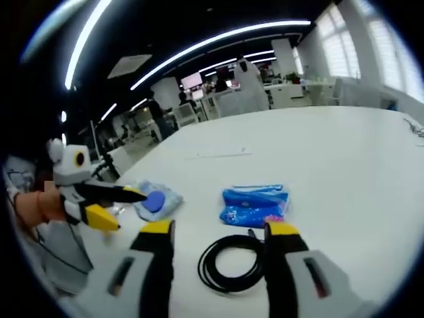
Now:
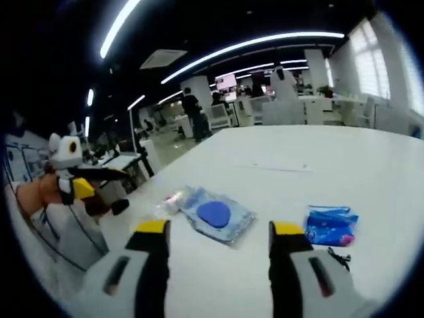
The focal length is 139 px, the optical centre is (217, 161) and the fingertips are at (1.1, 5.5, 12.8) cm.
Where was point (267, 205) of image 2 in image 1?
[196, 190]
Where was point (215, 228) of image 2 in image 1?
[151, 213]
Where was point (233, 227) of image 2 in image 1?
[162, 210]
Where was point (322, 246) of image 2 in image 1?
[242, 227]
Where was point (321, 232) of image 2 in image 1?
[243, 212]
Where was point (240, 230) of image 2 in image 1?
[166, 212]
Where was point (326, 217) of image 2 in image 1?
[243, 196]
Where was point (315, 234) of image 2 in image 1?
[234, 215]
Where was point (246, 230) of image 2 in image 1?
[172, 211]
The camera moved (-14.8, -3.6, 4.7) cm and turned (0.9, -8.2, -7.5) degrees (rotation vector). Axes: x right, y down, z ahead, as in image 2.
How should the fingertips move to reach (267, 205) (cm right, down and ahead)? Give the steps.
Match in image 1: (196, 190)
Lens distortion: too large to triangulate
Depth ≈ 34.6 cm
Right of the camera ≈ 13.5 cm
Down from the camera ≈ 11.9 cm
Offset = (right, down, depth) - fingertips = (13.5, 11.9, 34.6) - (1.1, 5.5, 12.8) = (12.4, 6.4, 21.8) cm
Between the fingers? no
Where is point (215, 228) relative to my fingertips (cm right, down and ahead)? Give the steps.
Match in image 1: (151, 213)
Lens distortion: too large to triangulate
Depth ≈ 32.1 cm
Right of the camera ≈ -0.6 cm
Down from the camera ≈ 16.7 cm
Offset = (right, down, depth) - fingertips = (-0.6, 16.7, 32.1) - (1.1, 5.5, 12.8) = (-1.7, 11.2, 19.3) cm
Between the fingers? no
